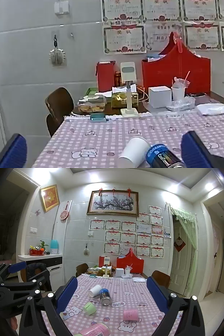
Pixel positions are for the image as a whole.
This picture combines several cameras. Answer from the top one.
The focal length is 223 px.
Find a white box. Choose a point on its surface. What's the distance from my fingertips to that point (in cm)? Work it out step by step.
Where the fingertips would meet: pixel (102, 133), depth ~ 13.1 cm
White box: pixel (159, 96), depth ~ 104.0 cm
Forward = object depth - fingertip depth = 104.0 - 13.1 = 90.9 cm
Right of the fingertips ~ 27.5 cm
Down from the fingertips ~ 6.4 cm
Total distance = sqrt(forward**2 + right**2 + down**2) = sqrt(90.9**2 + 27.5**2 + 6.4**2) = 95.2 cm
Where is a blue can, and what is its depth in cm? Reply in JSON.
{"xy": [164, 163], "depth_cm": 45.2}
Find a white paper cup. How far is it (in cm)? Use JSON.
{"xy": [132, 154], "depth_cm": 52.8}
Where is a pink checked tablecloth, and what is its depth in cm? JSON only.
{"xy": [101, 152], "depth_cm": 64.6}
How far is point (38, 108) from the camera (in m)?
1.540
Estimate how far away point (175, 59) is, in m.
1.213
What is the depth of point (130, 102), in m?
0.981
